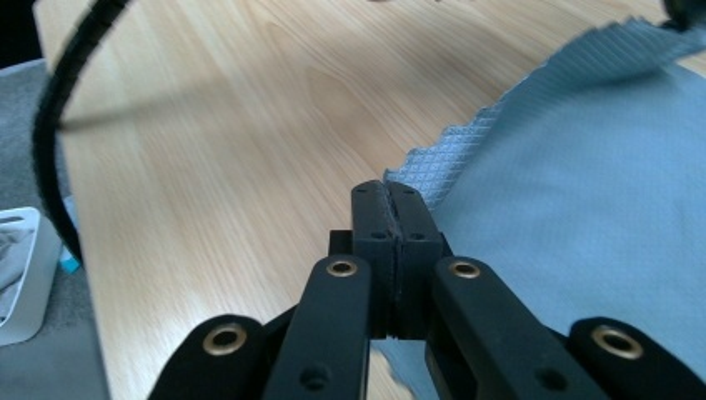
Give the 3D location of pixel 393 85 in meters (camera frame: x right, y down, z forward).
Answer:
(0.024, -0.066, 0.211)

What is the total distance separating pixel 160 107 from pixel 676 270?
26.0cm

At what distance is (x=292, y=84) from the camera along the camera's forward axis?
21.3 centimetres

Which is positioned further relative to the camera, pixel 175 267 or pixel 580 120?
pixel 580 120

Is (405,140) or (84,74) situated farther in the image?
(84,74)

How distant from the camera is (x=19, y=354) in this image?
0.704 meters

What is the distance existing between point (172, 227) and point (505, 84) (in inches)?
7.63

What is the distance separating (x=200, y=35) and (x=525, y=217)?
228 mm

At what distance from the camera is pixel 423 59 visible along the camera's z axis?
225mm

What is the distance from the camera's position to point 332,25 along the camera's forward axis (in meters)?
0.246

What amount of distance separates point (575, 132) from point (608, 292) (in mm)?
84

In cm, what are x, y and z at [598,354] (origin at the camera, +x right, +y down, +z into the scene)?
(3.6, 2.3, 5.3)

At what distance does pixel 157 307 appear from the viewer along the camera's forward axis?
0.140 meters

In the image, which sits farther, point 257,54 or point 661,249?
point 257,54

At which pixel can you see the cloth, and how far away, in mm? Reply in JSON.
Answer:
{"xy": [583, 192], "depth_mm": 168}

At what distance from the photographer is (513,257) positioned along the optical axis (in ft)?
0.485

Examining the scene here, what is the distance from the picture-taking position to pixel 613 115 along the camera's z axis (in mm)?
191

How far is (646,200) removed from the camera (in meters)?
0.166
